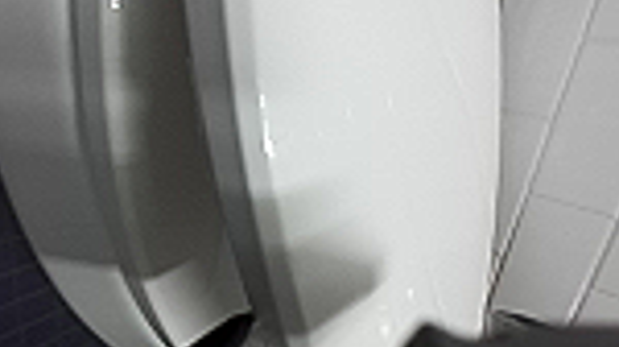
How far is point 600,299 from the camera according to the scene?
1.316ft

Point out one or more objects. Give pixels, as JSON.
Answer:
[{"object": "glossy lid", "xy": [373, 130]}]

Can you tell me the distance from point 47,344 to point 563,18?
83.1 cm

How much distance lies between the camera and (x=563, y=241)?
41.3 centimetres

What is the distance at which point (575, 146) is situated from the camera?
1.289 feet

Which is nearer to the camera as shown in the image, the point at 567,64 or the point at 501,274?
the point at 567,64

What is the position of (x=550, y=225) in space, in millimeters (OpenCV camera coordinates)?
(270, 58, 416)

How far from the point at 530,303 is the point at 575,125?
0.210 m

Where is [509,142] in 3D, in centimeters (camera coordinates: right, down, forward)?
(22.7, -3.5, 42.5)

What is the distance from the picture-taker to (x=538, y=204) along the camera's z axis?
1.374 feet

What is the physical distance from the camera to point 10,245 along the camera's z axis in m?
0.508

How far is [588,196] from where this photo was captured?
395 mm

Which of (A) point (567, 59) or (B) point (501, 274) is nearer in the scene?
(A) point (567, 59)

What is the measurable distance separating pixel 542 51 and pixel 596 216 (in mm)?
183

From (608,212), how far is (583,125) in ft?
0.308

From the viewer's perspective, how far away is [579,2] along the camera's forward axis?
0.377 meters

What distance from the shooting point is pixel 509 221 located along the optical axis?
1.434ft
